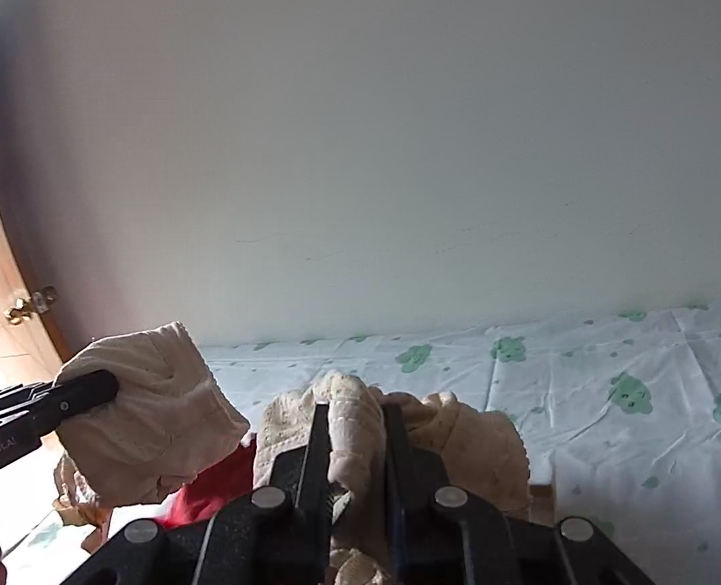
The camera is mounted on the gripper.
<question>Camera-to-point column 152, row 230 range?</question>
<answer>The depth is 71.2 cm.</answer>
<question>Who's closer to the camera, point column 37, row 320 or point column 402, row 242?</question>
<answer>Point column 402, row 242 is closest.</answer>
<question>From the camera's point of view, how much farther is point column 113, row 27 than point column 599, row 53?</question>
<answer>Roughly 19.6 cm farther from the camera.</answer>
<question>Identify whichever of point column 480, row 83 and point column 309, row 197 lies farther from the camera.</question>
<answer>Probably point column 309, row 197.</answer>
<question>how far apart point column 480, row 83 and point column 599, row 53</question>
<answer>They're about 15.0 cm apart.</answer>
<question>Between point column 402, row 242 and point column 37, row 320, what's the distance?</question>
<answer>The distance is about 93.5 cm.</answer>
